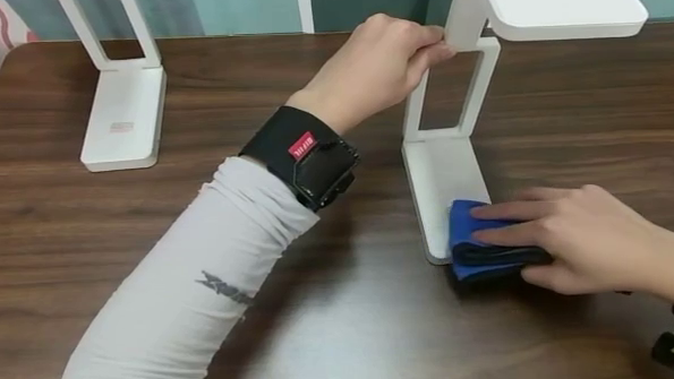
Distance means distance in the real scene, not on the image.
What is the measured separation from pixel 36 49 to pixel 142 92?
7.68 inches

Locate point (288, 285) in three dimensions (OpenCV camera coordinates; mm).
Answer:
(-45, 97, 503)

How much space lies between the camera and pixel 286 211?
0.357m

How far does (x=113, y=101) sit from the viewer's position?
57.6 centimetres

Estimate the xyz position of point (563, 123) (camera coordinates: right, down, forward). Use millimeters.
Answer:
(258, -83, 582)

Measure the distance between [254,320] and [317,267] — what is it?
75 millimetres

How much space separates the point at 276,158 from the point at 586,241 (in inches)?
8.86

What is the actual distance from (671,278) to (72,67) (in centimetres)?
66.5

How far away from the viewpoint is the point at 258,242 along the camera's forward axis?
34.8 cm

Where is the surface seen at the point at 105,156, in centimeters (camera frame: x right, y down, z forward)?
(-23.8, -3.8, 54.3)

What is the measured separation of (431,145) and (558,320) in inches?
8.35

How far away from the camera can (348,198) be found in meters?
0.555

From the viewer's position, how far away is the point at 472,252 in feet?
1.433

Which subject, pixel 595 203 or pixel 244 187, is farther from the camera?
pixel 595 203

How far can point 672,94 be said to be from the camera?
0.605 meters

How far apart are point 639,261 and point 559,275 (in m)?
0.063

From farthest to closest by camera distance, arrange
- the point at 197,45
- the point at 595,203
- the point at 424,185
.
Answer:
the point at 197,45 > the point at 424,185 > the point at 595,203

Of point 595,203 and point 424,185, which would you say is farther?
point 424,185

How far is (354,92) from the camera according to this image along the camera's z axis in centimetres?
37.3

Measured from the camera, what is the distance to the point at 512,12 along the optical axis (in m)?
0.230

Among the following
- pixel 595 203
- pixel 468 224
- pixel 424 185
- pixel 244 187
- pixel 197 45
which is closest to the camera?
pixel 244 187

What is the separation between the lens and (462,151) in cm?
54.0
